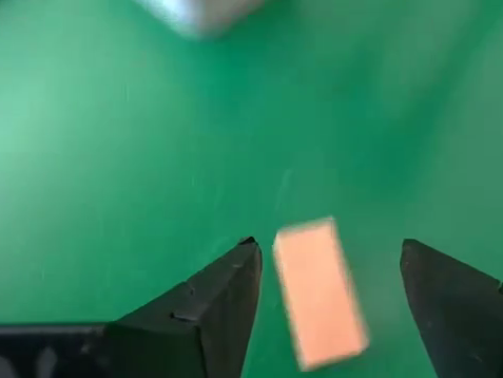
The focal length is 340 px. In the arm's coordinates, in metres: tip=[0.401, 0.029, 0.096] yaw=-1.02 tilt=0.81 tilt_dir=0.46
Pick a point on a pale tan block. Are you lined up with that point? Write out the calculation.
Pale tan block: pixel (320, 293)
Where the gripper would land if lowered vertically: (312, 288)
Gap right in the picture ~ 0.003 m
Gap up in the picture ~ -0.002 m
Picture right, in the arm's axes = (cos(yaw), sin(yaw)) = (cos(-1.02), sin(-1.02)) = (0.523, -0.852)
Picture up, in the arm's axes = (-sin(yaw), cos(yaw)) = (0.852, 0.523)
Move = gap right * picture right + gap up * picture up = 0.003 * (0.523, -0.852) + (-0.002) * (0.852, 0.523) = (0.000, -0.004) m
New position = tip + move = (0.401, 0.029) + (0.000, -0.004) = (0.401, 0.025) m
Distance to move = sqrt(0.000**2 + (-0.004)**2) = 0.004 m
Lined up (within 0.02 m)? 0.004 < 0.02, so yes
